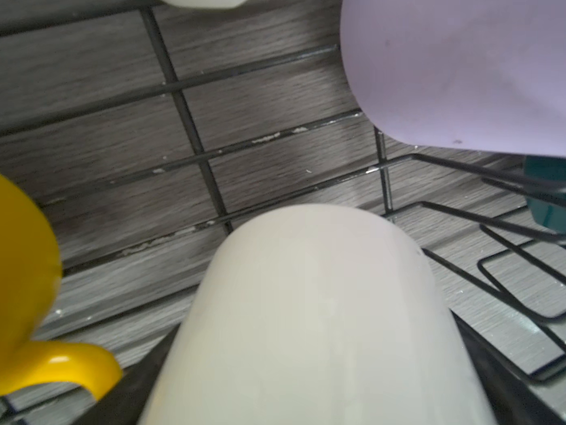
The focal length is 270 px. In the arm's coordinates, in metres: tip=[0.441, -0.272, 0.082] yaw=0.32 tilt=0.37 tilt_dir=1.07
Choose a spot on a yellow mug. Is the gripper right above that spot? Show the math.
Yellow mug: at (7, 275)
Going straight down, the gripper lands at: (285, 263)
Offset right in the picture ≈ -0.085 m
Offset up in the picture ≈ 0.031 m, ignoring height (the point only appears below the landing spot because of the viewpoint)
Picture right, in the arm's axes = (cos(yaw), sin(yaw)) = (cos(0.32), sin(0.32)) = (0.949, 0.315)
Picture up, in the arm's axes = (-sin(yaw), cos(yaw)) = (-0.315, 0.949)
Move = offset right * picture right + offset up * picture up = -0.085 * (0.949, 0.315) + 0.031 * (-0.315, 0.949) = (-0.090, 0.003) m
Target = tip + move = (0.441, -0.272) + (-0.090, 0.003) = (0.351, -0.269) m
Length of the move = sqrt((-0.090)^2 + 0.003^2) = 0.090 m
Lined up (within 0.02 m)? 0.090 >= 0.02, so no
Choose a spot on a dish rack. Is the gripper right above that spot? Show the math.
Dish rack: at (495, 365)
Going straight down, the gripper lands at: (285, 263)
Offset right in the picture ≈ 0.042 m
Offset up in the picture ≈ 0.010 m, ignoring height (the point only appears below the landing spot because of the viewpoint)
Picture right, in the arm's axes = (cos(yaw), sin(yaw)) = (cos(0.32), sin(0.32)) = (0.949, 0.315)
Picture up, in the arm's axes = (-sin(yaw), cos(yaw)) = (-0.315, 0.949)
Move = offset right * picture right + offset up * picture up = 0.042 * (0.949, 0.315) + 0.010 * (-0.315, 0.949) = (0.037, 0.023) m
Target = tip + move = (0.441, -0.272) + (0.037, 0.023) = (0.478, -0.249) m
Length of the move = sqrt(0.037^2 + 0.023^2) = 0.044 m
Lined up (within 0.02 m)? 0.044 >= 0.02, so no
